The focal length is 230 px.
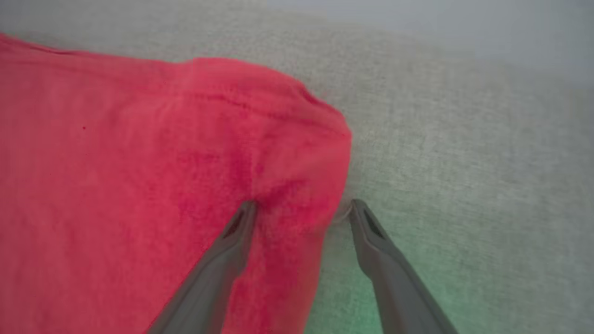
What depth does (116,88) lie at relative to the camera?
6.38 inches

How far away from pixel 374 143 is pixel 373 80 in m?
0.044

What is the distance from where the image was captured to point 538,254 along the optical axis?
0.122 metres

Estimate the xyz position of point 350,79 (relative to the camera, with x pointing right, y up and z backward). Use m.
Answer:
(0.038, 0.059, -0.154)

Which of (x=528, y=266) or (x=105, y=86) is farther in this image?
(x=105, y=86)

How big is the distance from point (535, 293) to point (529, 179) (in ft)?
0.212

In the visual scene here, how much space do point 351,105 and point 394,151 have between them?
41mm

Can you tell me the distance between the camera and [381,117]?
14.7 centimetres

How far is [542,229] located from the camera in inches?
4.95

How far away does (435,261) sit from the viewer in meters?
0.123

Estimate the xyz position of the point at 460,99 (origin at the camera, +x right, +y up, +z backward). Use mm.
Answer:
(107, 43, -145)

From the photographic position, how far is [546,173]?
13.4 cm

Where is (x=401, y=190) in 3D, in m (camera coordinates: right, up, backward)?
(0.063, -0.015, -0.135)

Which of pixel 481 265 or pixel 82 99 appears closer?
pixel 481 265

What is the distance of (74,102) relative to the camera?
0.154 m

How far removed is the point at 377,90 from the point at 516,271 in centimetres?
13.1

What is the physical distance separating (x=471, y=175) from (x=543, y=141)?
0.056 m

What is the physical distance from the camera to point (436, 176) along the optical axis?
0.446ft

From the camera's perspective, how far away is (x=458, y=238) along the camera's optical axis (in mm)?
126

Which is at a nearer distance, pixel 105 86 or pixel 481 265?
pixel 481 265

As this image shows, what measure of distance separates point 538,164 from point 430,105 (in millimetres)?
74
